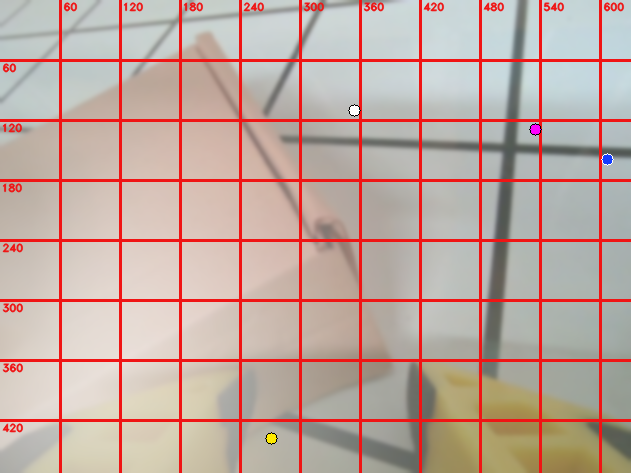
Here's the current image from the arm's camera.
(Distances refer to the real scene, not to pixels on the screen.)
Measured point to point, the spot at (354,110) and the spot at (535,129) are 0.067 meters apart.
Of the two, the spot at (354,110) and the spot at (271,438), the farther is the spot at (354,110).
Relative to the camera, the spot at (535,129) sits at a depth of 0.132 meters.
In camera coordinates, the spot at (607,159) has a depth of 0.119 meters.
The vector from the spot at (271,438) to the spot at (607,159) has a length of 0.128 meters.
